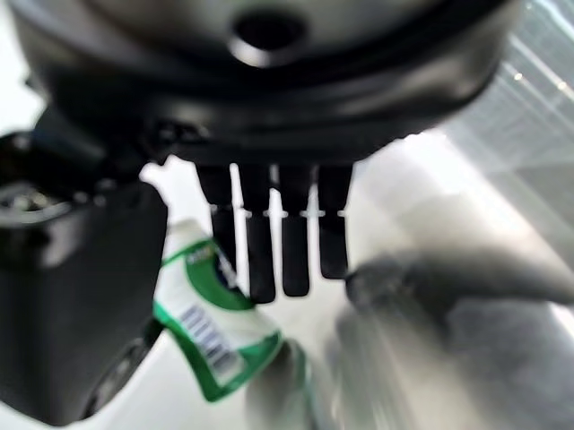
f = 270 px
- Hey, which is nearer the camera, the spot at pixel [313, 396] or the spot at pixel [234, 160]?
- The spot at pixel [234, 160]
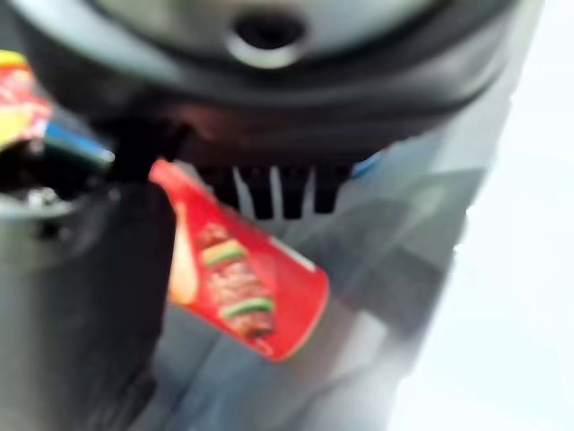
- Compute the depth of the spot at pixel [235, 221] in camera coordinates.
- 14.4 cm
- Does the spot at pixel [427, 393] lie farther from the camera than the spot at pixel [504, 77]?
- No
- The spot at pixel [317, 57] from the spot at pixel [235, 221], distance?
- 10.7 cm
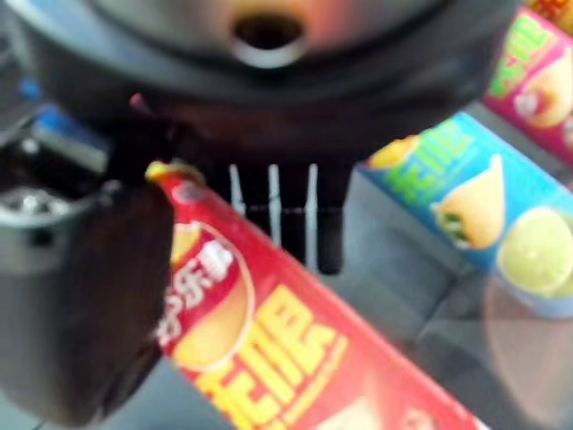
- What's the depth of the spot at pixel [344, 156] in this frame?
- 6.9 cm
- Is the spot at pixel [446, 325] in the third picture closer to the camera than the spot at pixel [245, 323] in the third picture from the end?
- No
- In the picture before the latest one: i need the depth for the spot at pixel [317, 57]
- 4.6 cm
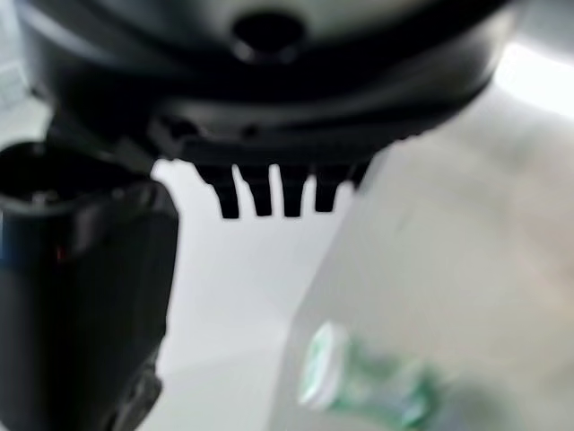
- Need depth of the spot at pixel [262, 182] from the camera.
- 12.5 cm
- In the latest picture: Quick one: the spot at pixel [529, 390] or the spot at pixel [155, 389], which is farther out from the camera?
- The spot at pixel [529, 390]
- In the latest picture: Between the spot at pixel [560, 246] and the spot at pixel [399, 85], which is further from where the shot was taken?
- The spot at pixel [560, 246]
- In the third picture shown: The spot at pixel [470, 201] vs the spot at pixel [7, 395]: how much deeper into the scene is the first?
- 9.1 cm
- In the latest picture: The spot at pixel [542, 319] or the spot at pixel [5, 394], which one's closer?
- The spot at pixel [5, 394]
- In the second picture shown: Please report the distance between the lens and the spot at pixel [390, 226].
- 13.3 cm
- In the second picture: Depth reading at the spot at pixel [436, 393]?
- 8.0 cm
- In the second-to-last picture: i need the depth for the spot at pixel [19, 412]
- 22.9 cm
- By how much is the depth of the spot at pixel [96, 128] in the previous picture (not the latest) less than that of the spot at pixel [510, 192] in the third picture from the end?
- 3.3 cm
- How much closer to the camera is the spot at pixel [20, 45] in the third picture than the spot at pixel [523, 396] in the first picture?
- 11.4 cm
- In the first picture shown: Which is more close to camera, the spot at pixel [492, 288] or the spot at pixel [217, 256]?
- The spot at pixel [217, 256]
